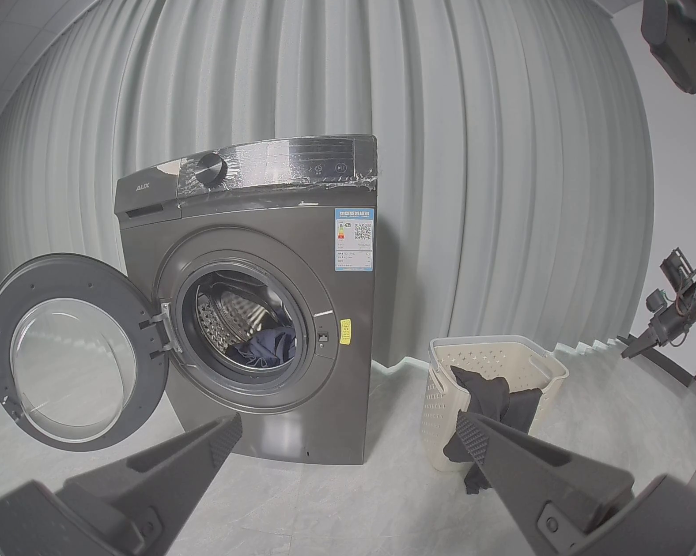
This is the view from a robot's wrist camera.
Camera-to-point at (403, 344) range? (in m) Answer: 1.089
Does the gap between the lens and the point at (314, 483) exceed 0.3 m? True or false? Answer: True.
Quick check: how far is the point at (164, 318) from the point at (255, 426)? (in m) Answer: 0.370
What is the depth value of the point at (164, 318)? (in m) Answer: 0.453
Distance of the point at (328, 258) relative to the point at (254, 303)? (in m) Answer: 0.470
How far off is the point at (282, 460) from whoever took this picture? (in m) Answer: 0.553
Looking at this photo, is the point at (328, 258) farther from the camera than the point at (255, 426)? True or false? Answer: False.
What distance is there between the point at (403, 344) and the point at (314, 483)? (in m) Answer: 0.743
